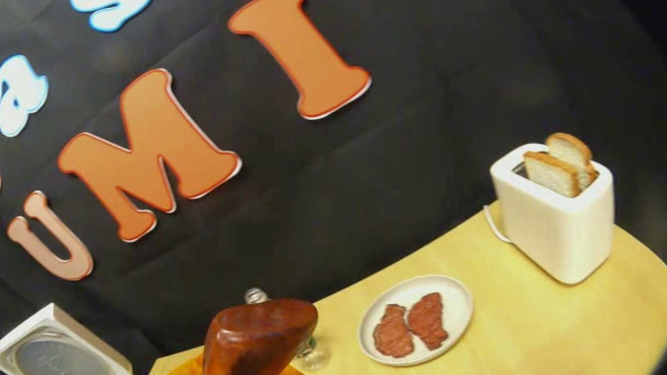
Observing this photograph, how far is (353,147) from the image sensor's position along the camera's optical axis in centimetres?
62.4

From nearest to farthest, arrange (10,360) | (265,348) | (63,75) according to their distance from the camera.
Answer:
(265,348) < (10,360) < (63,75)

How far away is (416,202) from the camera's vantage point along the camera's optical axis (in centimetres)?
67.4

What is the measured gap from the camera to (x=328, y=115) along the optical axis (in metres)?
0.599

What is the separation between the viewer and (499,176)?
0.470 m

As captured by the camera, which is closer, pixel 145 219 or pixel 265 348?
pixel 265 348

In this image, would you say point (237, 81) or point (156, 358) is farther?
point (156, 358)

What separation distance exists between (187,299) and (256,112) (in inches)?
21.41

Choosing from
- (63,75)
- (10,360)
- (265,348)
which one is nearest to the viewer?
(265,348)

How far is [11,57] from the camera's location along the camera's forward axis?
1.339ft

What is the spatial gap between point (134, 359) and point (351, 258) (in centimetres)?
71.7

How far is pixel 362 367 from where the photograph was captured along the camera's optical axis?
1.463 feet

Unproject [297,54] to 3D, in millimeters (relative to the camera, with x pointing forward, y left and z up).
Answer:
(556, 51, 287)

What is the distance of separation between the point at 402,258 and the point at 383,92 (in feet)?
1.332

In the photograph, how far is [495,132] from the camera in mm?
652

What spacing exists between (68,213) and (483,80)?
103.5 centimetres

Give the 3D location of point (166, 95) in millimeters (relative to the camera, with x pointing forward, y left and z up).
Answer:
(531, 311, 213)

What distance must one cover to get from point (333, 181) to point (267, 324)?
0.561m

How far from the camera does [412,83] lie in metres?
0.602

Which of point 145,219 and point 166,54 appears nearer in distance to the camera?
point 166,54

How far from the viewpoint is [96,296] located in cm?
64.1

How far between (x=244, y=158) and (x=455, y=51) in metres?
0.526

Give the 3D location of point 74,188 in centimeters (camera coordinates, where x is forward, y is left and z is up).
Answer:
(54.7, 58.5, 1.0)
